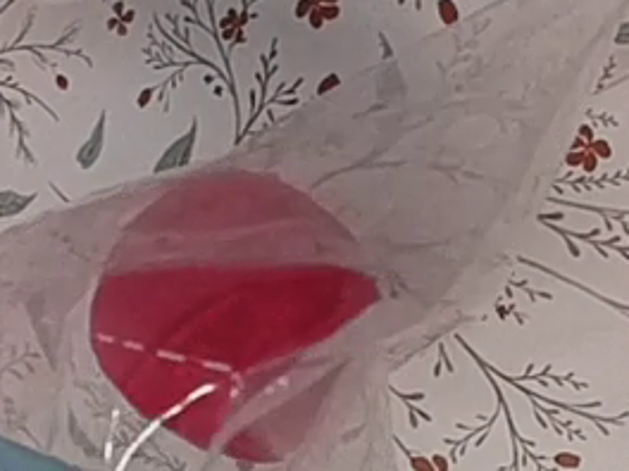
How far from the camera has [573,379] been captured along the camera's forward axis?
0.24m

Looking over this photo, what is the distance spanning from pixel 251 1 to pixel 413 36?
6.6cm

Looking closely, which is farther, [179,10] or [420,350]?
[179,10]

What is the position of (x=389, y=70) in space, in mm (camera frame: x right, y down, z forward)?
(24, -54, 263)

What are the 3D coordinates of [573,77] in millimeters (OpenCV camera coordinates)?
(78, -48, 234)

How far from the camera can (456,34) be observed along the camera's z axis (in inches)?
9.90

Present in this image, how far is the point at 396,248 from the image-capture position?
269mm

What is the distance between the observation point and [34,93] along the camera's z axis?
0.35 meters

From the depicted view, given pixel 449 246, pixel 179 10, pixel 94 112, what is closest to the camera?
pixel 449 246

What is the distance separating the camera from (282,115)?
28.6 cm

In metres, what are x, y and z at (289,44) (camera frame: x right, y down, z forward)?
(-0.009, -0.067, 0.282)

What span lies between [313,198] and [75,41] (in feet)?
0.44

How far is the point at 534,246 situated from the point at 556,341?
3.1cm

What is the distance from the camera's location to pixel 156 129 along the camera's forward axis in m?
0.31

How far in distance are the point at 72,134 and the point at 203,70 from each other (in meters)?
0.07

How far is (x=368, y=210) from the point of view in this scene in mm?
271

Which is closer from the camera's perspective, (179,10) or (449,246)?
(449,246)

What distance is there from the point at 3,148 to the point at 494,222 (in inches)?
9.19

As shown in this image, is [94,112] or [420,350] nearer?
[420,350]

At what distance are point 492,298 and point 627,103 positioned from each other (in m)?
0.07

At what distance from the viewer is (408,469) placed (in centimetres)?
27.4

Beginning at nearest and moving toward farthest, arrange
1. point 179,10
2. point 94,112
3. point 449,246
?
point 449,246
point 179,10
point 94,112

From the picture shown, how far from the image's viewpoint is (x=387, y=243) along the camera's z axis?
271 millimetres
